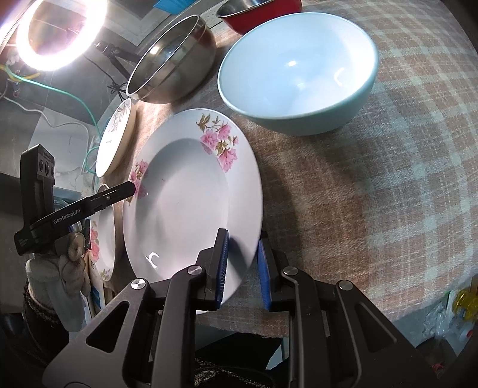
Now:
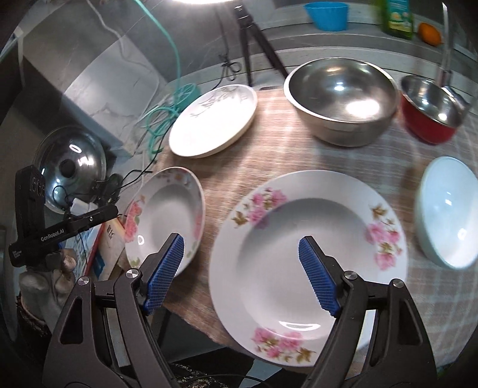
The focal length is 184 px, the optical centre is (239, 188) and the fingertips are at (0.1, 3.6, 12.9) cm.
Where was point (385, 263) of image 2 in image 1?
[226, 161]
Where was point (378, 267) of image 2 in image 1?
[223, 171]
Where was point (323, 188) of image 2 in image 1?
[165, 137]
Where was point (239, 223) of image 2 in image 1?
[129, 201]
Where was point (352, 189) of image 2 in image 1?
[183, 121]
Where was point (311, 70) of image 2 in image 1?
[148, 57]
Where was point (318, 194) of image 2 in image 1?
[161, 145]
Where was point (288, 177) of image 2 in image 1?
[145, 146]
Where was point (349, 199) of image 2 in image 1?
[181, 131]
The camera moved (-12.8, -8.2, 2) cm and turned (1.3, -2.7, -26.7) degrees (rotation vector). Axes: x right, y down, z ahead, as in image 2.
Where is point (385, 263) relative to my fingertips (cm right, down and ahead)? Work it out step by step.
In image 1: (226, 161)
Lens distortion: too large to triangulate
Depth by eye ≈ 11.5 cm
Right of the camera ≈ 12.9 cm
Down from the camera ≈ 6.6 cm
Offset = (right, down, depth) − fingertips = (12.9, 6.6, 11.5) − (0.1, 3.6, 12.9) = (12.8, 3.0, -1.4) cm
Between the fingers? no
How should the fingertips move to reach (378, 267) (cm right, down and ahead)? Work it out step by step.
In image 1: (223, 171)
Lens distortion: too large to triangulate
Depth by eye ≈ 11.7 cm
Right of the camera ≈ 12.2 cm
Down from the camera ≈ 7.0 cm
Offset = (right, down, depth) − fingertips = (12.2, 7.0, 11.7) − (0.1, 3.6, 12.9) = (12.1, 3.4, -1.2) cm
Between the fingers? no
